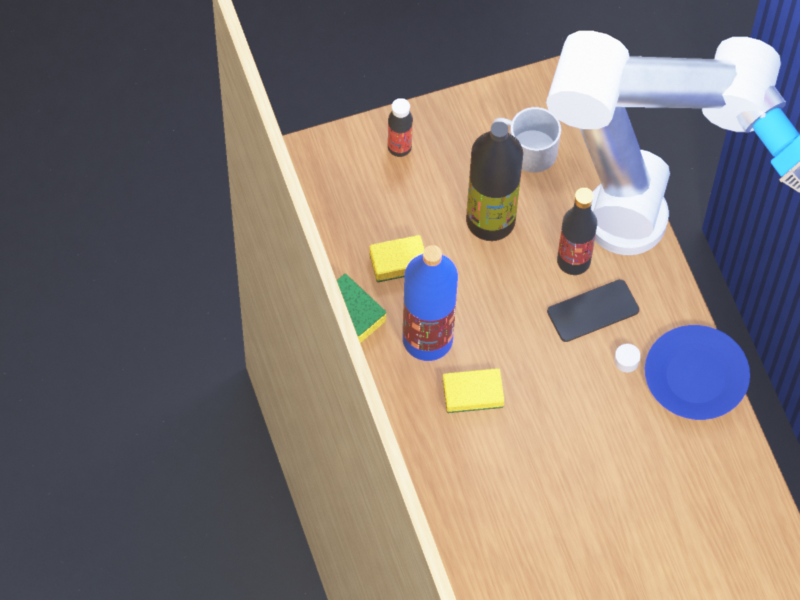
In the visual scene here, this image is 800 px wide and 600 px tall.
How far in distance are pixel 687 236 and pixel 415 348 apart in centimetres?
135.6

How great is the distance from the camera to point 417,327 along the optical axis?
4249 millimetres

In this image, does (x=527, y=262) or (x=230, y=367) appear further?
(x=230, y=367)

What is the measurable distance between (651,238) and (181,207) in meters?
1.44

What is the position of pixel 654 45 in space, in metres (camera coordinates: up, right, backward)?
(0.576, 0.576, -5.741)

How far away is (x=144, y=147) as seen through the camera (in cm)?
560.1

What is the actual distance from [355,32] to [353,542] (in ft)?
5.50

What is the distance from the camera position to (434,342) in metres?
4.29

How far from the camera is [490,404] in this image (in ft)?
14.10

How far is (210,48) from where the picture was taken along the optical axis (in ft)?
18.77

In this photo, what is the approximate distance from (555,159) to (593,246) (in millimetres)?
228

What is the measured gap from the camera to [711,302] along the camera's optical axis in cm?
544.8

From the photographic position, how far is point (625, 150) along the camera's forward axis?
423.3 cm

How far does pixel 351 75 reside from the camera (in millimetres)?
5693

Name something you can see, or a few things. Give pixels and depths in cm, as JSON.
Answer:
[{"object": "phone", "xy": [593, 310], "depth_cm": 439.4}, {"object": "mug", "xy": [536, 137], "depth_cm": 455.4}]

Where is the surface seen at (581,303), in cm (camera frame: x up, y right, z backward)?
(-0.6, 31.5, -439.9)

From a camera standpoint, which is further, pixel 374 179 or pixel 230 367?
pixel 230 367
